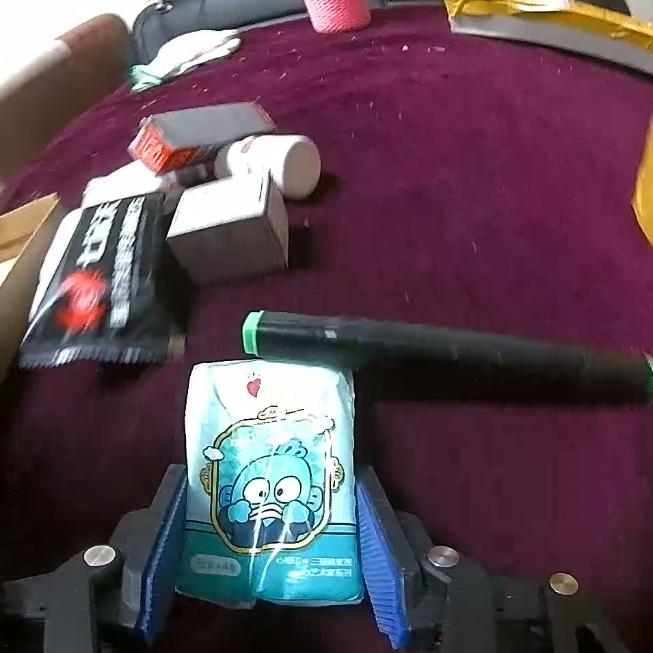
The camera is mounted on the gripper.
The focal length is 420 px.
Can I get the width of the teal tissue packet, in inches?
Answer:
1.8 in.
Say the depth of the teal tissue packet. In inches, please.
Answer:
4.2 in.
